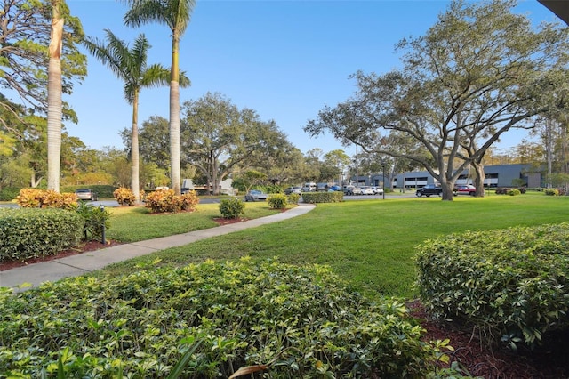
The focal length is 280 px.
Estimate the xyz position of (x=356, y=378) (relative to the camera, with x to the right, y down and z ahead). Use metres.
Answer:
(0.32, 0.82, 1.22)

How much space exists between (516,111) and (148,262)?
77.4 feet

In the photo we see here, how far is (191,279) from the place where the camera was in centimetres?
222

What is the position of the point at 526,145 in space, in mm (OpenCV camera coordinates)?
(35945, -6529, 41750)

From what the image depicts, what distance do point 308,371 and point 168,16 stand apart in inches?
570

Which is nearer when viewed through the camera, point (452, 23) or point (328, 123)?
point (452, 23)

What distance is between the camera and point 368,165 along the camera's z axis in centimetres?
5650

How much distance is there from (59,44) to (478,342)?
43.0ft

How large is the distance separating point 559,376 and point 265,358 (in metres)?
2.28

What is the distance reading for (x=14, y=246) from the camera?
510 centimetres

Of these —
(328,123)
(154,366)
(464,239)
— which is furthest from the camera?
(328,123)

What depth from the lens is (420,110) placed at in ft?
61.7

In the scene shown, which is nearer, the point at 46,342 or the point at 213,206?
the point at 46,342

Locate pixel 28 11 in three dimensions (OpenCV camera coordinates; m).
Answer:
(-10.54, -7.35, 11.60)

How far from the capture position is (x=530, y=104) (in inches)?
631

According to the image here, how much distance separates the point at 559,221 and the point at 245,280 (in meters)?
10.2

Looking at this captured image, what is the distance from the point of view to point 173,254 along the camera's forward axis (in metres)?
5.69

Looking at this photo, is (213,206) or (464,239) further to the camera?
(213,206)

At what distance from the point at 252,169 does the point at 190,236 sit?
3617 centimetres

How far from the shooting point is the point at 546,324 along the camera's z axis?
1897mm

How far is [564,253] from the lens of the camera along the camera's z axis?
2512 millimetres

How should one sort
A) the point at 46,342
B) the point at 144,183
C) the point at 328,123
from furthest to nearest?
the point at 144,183 → the point at 328,123 → the point at 46,342

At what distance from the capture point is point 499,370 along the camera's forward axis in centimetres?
204
